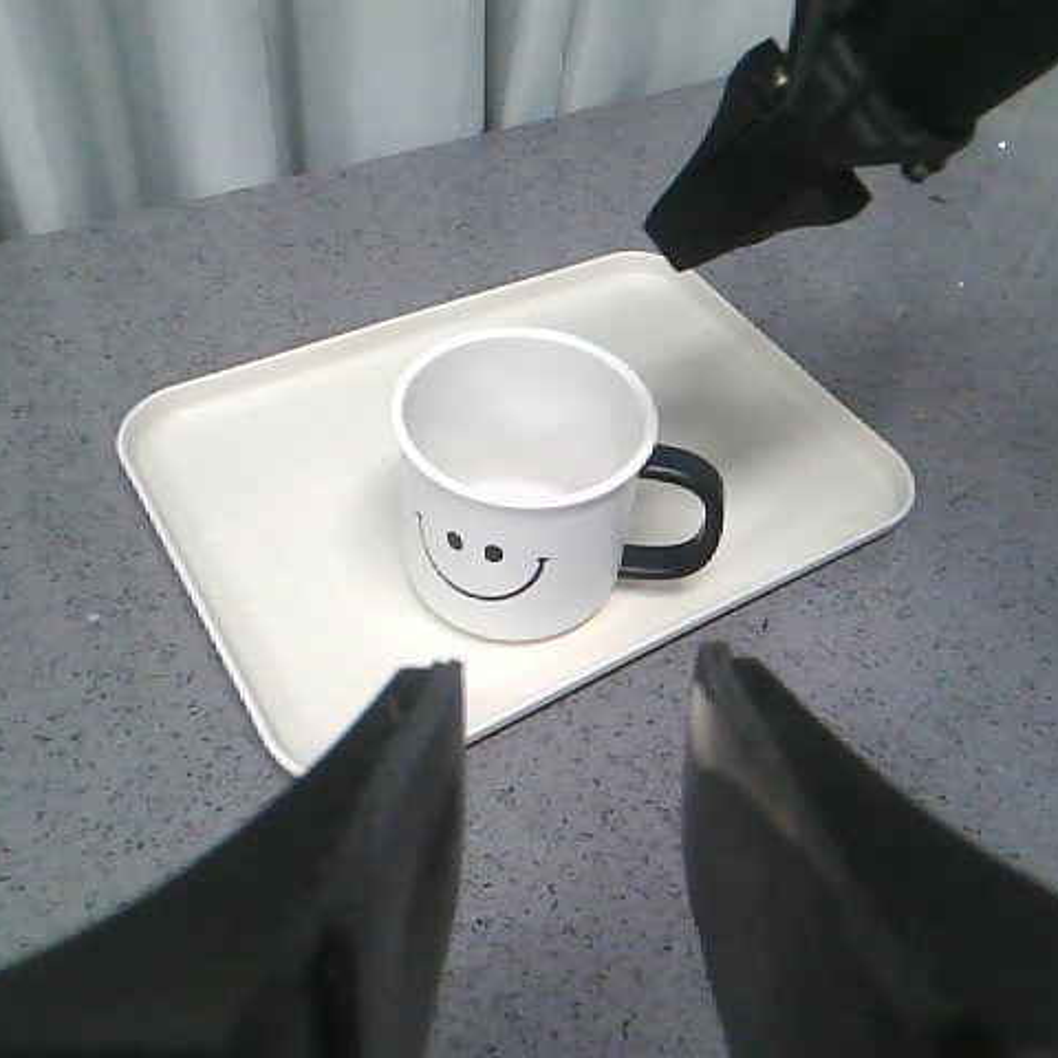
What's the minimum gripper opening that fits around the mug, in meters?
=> The true width of the mug is 0.11m.
